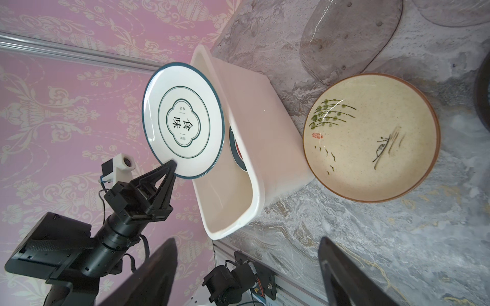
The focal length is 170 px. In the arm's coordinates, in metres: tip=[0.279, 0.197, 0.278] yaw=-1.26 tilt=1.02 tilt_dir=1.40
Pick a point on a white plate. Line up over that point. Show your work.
White plate: at (182, 112)
Spot straight below the gripper: (393, 180)
Gap right in the picture ≈ -0.230 m
Gap up in the picture ≈ 0.097 m
Picture right, in the arm's axes = (cos(yaw), sin(yaw)) = (cos(-1.26), sin(-1.26)) = (0.306, -0.952)
Picture up, in the arm's axes = (-sin(yaw), cos(yaw)) = (0.952, 0.306)
Move = gap right × picture right + gap up × picture up = -0.230 × (0.306, -0.952) + 0.097 × (0.952, 0.306) = (0.022, 0.249) m
Goal = tip + move = (0.279, 0.197) + (0.022, 0.249) = (0.301, 0.446) m
Distance to move = √(0.022² + 0.249²) = 0.250 m
Lined up before moving (within 0.02 m)? 0.250 ≥ 0.02, so no
